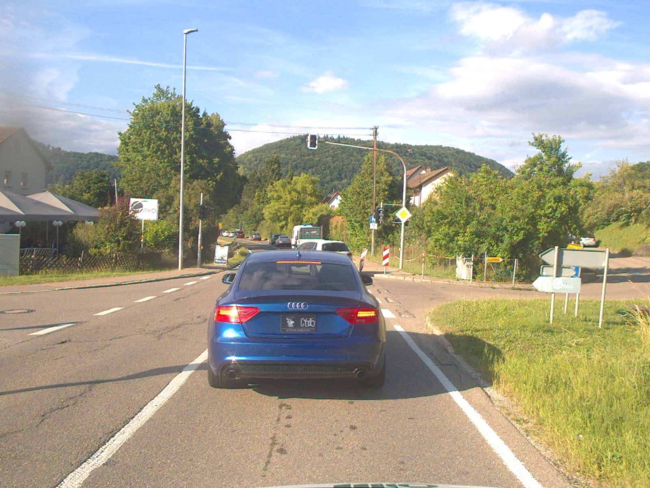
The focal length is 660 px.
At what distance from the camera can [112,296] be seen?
18.9 meters

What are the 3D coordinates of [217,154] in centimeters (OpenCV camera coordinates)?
(-1190, -945, 7297)

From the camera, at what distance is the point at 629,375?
647 centimetres

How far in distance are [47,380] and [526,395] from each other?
5061mm

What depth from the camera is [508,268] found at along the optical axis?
28792 millimetres

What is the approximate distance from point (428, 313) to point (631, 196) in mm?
64092

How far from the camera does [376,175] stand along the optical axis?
54637 millimetres

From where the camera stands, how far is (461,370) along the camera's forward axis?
7.83 m

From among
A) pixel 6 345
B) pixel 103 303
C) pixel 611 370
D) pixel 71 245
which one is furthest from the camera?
pixel 71 245

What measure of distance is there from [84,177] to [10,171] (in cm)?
732

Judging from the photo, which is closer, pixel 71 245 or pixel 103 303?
pixel 103 303

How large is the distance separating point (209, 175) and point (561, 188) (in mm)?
49415

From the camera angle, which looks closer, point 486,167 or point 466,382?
point 466,382

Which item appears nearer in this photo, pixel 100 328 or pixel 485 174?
pixel 100 328

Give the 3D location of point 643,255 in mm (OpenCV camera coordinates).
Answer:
(27031, 975, 54677)

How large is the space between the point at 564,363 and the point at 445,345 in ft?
8.67

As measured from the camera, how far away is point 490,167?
98.7ft

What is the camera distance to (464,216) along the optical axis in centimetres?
2891

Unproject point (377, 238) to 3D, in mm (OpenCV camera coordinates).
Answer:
(4458, -444, 55473)

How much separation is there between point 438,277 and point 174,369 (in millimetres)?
21924

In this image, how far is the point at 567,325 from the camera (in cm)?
1271

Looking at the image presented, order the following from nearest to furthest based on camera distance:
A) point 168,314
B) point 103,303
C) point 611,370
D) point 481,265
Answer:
point 611,370
point 168,314
point 103,303
point 481,265

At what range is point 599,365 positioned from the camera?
288 inches
